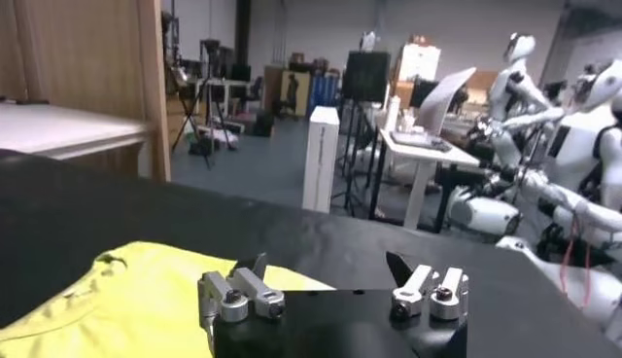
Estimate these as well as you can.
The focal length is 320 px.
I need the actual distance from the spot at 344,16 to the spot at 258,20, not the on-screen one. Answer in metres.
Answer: 1.46
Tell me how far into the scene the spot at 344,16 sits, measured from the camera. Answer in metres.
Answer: 5.17
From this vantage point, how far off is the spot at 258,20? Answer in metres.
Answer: 5.40
